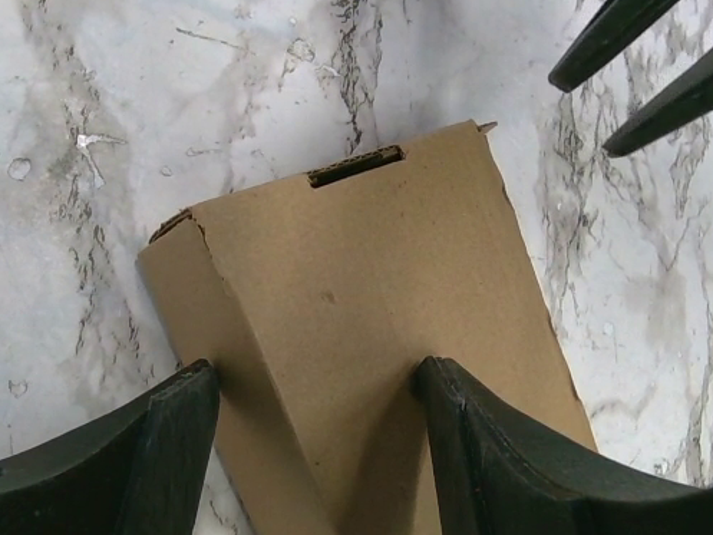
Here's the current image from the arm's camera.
Question: The point at (x=709, y=174) or the point at (x=640, y=365), which one's closer?
Answer: the point at (x=640, y=365)

Question: Using depth, how far is the point at (x=640, y=365) from the point at (x=322, y=250)?
Answer: 21.2 centimeters

Question: Work out how much farther the point at (x=705, y=459) lies from the camera than the point at (x=322, y=250) does.
Answer: 15.9 centimeters

Question: Estimate depth: the point at (x=600, y=197).
Answer: 27.7 centimeters

Question: Compare the depth of the point at (x=359, y=88) and the point at (x=707, y=45); which is closer to the camera?
Answer: the point at (x=359, y=88)

